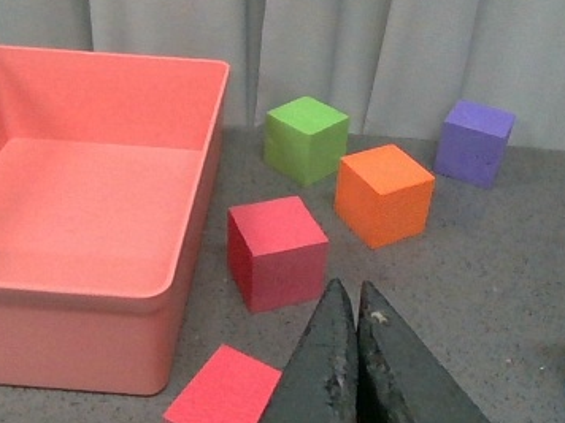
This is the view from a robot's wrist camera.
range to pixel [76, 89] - 64 centimeters
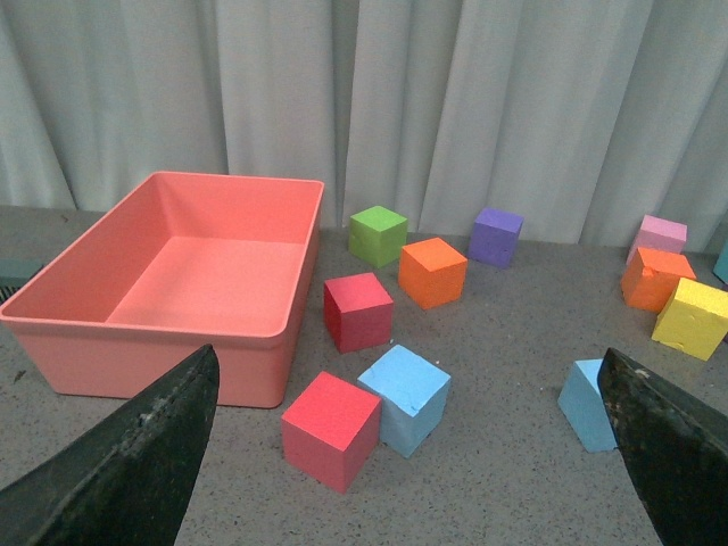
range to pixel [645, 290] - 58 centimeters
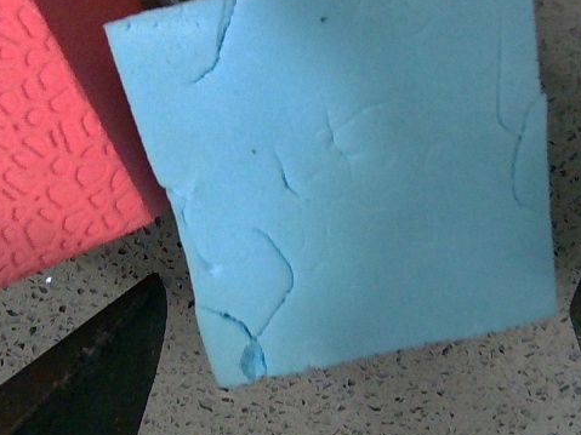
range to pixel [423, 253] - 8 centimeters
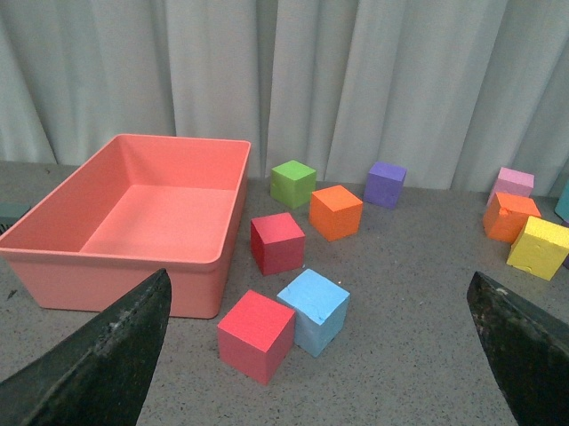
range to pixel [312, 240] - 57 centimeters
